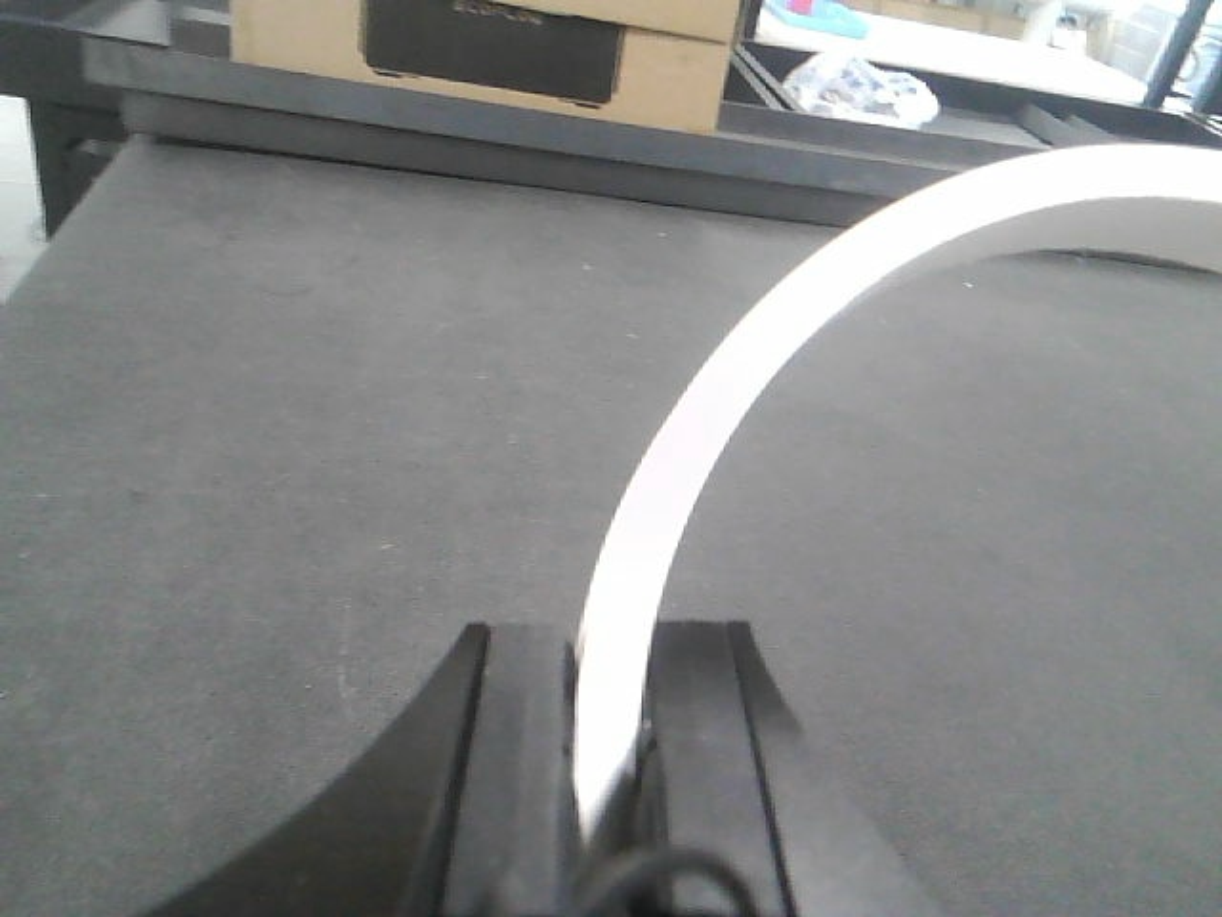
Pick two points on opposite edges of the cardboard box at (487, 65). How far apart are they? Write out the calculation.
Actual size ≈ 43.4 cm
Opposite edges: (264, 65), (726, 65)
Apparent size = 726 - 264 = 462 px
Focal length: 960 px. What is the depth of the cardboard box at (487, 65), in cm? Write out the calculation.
Depth = focal length * actual size / apparent size = 960 * 43.4 / 462 = 90.2 cm
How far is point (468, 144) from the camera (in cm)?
91.7
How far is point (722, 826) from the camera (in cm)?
7.8
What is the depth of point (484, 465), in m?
0.56
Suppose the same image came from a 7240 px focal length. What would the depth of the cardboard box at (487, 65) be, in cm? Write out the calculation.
Depth = focal length * actual size / apparent size = 7240 * 43.4 / 462 = 680.1 cm
